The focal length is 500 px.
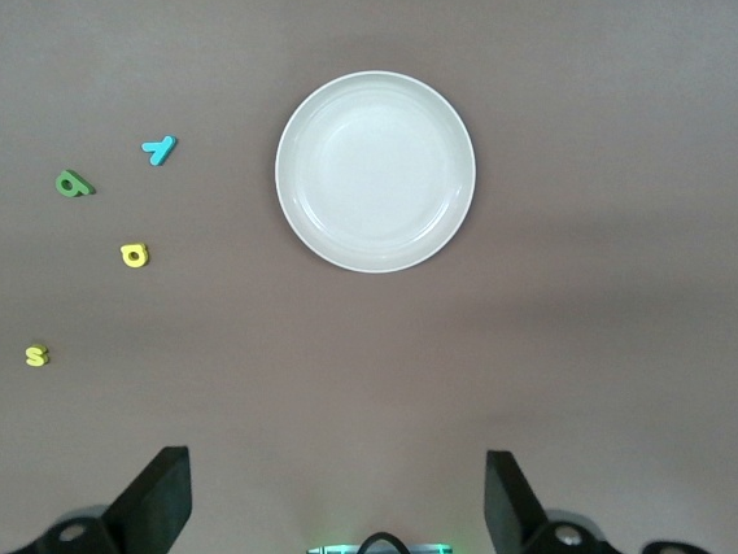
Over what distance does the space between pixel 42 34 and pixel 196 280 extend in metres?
0.280

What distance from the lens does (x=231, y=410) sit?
0.611 meters

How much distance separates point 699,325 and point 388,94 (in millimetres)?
436

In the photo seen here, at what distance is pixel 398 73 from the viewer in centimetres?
49.2

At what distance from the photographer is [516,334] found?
1.880ft

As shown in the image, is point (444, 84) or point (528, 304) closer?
point (444, 84)

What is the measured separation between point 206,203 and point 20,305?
0.840ft

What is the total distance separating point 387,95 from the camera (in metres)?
0.488

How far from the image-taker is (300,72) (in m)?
0.493

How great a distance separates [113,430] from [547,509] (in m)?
0.564

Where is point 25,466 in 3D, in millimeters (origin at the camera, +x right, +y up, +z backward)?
(-440, -242, -641)

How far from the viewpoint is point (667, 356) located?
57.8cm

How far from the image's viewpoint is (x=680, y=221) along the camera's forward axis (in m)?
0.530

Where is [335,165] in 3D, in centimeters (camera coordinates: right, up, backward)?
(-3.4, 11.4, -51.5)

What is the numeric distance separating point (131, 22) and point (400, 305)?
0.390 metres

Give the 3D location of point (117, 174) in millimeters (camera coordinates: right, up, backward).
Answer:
(-263, 107, -526)

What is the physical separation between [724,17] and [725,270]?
25.8cm

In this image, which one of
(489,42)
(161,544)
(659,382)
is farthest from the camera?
(659,382)

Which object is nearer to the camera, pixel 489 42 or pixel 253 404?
pixel 489 42

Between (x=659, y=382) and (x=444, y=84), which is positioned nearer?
(x=444, y=84)

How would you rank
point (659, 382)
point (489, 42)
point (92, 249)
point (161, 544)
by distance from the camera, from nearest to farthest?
point (161, 544) < point (489, 42) < point (92, 249) < point (659, 382)

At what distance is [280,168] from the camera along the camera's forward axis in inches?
19.67

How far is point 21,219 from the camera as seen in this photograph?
0.543 metres
